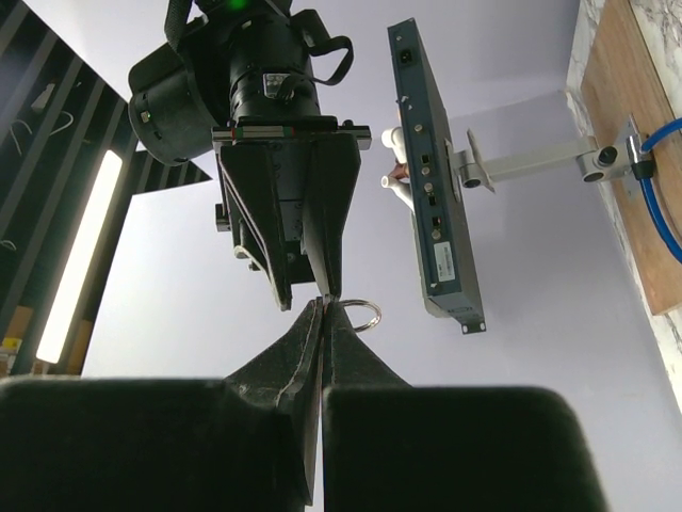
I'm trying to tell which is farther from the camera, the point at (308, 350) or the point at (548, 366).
the point at (548, 366)
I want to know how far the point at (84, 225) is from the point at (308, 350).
3.816 m
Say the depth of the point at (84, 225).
3.298 m
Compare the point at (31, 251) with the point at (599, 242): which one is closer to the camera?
the point at (599, 242)
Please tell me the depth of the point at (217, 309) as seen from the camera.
0.951 m
